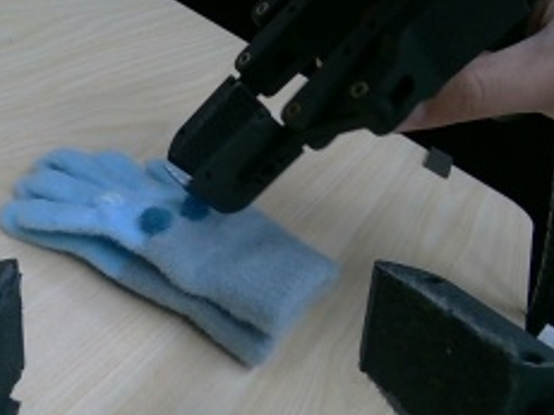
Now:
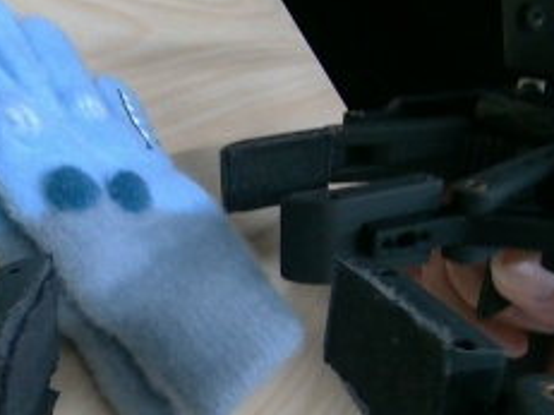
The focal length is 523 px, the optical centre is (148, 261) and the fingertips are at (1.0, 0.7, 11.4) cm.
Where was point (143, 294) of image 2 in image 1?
[215, 266]
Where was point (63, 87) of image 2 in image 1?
[129, 181]
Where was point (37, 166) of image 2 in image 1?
[131, 217]
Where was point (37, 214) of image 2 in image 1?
[140, 242]
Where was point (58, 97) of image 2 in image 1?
[128, 187]
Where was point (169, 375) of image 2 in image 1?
[243, 307]
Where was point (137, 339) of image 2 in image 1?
[218, 292]
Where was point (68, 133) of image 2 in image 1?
[140, 198]
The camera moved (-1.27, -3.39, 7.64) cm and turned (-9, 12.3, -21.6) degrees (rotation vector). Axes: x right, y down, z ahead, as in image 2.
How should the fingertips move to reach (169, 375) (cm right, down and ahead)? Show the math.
Match in image 1: (243, 307)
Lens distortion: small
With the camera's turn undone = (243, 307) rotated by (9, -12.3, 21.6) degrees = (124, 237)
Disparity in y = 237 - 375 = -138 px
Pixels from centre = 237 - 261 = -24 px
Depth = (focal length × move down - pixels from centre × move ahead) / disparity = (523 × (-3.39) - (-24) × 7.64) / (-138) = (-1772.97 - (-183.36)) / (-138) = -1589.61 / (-138) = 11.5 cm
Right of the camera = (x - centre x) × depth / focal length = (169 - 148) × 11.5 / 523 = 0.5 cm
Down from the camera = (y - centre y) × depth / focal length = (375 - 261) × 11.5 / 523 = 2.5 cm
From the fingertips = (right, down, depth) - fingertips = (0.5, 2.5, 11.5) - (1.0, 0.7, 11.4) = (-0.5, 1.8, 0.1) cm
Would the fingertips close on that exact spot? maybe
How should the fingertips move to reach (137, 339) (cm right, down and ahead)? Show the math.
Match in image 1: (218, 292)
Lens distortion: small
With the camera's turn undone = (218, 292) rotated by (9, -12.3, 21.6) degrees = (107, 214)
Disparity in y = 214 - 339 = -125 px
Pixels from centre = 214 - 261 = -47 px
Depth = (focal length × move down - pixels from centre × move ahead) / disparity = (523 × (-3.39) - (-47) × 7.64) / (-125) = (-1772.97 - (-359.08)) / (-125) = -1413.89 / (-125) = 11.3 cm
Right of the camera = (x - centre x) × depth / focal length = (137 - 148) × 11.3 / 523 = -0.2 cm
Down from the camera = (y - centre y) × depth / focal length = (339 - 261) × 11.3 / 523 = 1.7 cm
From the fingertips = (right, down, depth) - fingertips = (-0.2, 1.7, 11.3) - (1.0, 0.7, 11.4) = (-1.2, 1.0, -0.1) cm
Would the fingertips close on that exact spot? yes
